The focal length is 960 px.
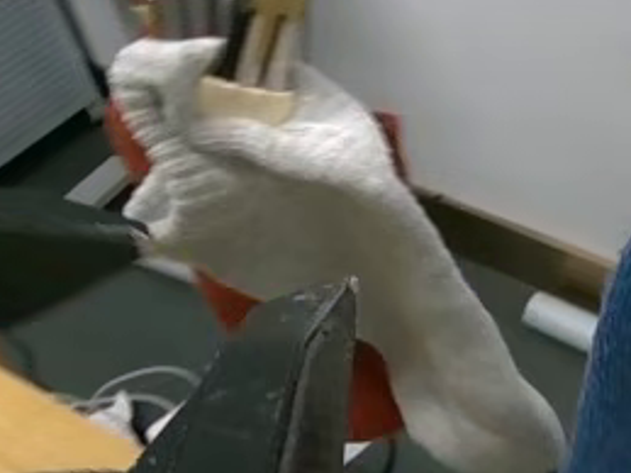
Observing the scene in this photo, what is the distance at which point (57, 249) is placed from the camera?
0.18 m

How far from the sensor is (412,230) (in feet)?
0.82

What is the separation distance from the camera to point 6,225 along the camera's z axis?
173 mm

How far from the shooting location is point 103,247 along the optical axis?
7.03 inches
